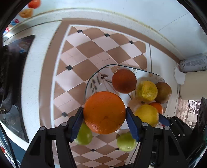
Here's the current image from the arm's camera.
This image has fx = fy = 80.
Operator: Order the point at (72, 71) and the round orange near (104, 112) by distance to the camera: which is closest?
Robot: round orange near (104, 112)
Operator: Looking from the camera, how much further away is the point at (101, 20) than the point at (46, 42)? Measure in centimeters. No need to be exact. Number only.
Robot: 3
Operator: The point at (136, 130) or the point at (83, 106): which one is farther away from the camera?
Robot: point at (83, 106)
